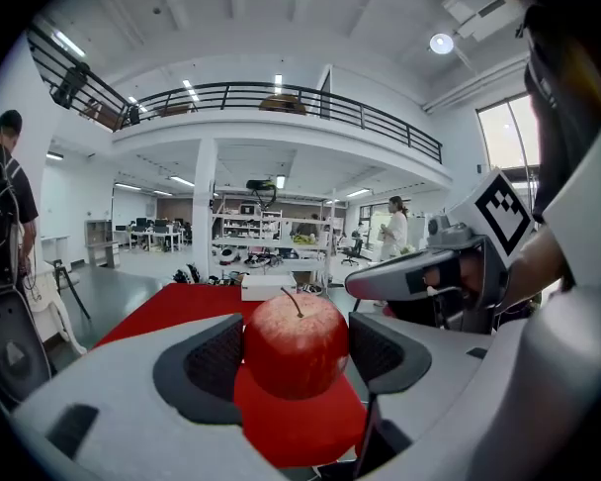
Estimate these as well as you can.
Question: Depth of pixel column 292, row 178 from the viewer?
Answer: 471 cm

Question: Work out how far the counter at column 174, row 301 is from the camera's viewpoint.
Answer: 49 cm

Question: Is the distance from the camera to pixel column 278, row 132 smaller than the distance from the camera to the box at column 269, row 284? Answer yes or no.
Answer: no

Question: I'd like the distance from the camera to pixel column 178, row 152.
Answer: 242 cm

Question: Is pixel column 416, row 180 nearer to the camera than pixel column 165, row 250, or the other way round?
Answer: pixel column 416, row 180

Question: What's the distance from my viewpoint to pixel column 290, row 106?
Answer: 213 cm

